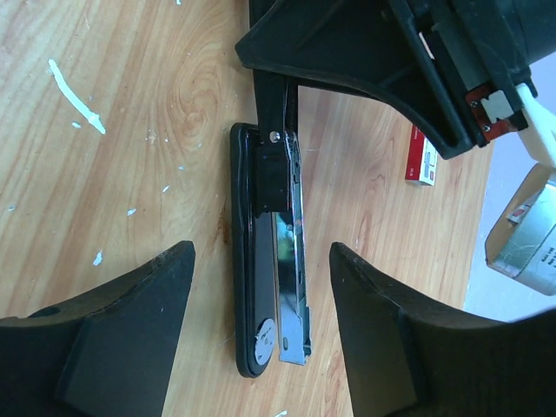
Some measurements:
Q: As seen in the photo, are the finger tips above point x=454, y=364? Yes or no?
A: yes
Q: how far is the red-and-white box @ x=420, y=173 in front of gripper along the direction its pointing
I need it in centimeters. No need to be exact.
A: 17 cm
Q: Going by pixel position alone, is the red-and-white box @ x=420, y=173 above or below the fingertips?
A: above
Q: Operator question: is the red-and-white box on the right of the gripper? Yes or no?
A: yes
